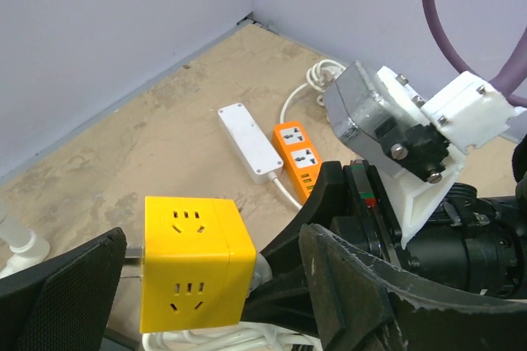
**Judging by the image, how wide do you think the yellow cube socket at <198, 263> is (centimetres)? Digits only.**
5.8

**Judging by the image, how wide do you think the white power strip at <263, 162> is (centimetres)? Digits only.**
5.5

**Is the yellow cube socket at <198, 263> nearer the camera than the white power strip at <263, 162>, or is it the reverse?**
yellow cube socket

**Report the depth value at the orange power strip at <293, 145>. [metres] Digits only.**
0.510

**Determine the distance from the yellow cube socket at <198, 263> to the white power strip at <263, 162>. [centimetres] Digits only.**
34.4

